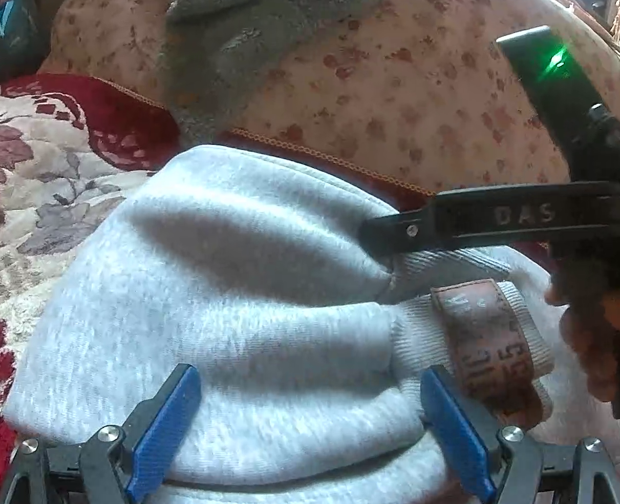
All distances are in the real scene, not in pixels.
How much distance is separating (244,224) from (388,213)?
0.07 m

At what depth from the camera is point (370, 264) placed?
147 millimetres

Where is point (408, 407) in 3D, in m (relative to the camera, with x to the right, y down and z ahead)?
(0.037, 0.057, 0.101)

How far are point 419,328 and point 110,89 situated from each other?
54.4 cm

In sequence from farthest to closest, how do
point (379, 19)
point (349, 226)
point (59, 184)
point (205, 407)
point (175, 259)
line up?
point (379, 19) → point (59, 184) → point (349, 226) → point (175, 259) → point (205, 407)

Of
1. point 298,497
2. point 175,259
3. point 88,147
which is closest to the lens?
point 298,497

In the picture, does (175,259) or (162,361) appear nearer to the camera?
(162,361)

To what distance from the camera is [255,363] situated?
10.9 centimetres

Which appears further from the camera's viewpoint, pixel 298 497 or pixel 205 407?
pixel 205 407

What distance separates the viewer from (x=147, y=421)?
71 mm

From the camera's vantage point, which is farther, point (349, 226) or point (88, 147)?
point (88, 147)

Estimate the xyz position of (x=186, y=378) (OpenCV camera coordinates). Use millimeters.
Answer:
(-42, 42, 94)

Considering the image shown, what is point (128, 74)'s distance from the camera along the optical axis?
396 mm

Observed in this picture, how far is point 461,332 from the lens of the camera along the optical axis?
0.12 metres

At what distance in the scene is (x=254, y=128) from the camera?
16.28 inches

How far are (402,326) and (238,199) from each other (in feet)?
0.32

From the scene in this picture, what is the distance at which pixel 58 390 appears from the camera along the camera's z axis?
0.08 metres

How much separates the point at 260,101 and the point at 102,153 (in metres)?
0.23

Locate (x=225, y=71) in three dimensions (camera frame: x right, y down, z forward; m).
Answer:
(-0.114, -0.246, 0.363)

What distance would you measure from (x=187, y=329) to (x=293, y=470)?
67mm

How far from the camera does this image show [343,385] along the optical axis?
113 millimetres

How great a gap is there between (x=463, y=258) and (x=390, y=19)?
446 millimetres

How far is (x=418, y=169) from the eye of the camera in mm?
415
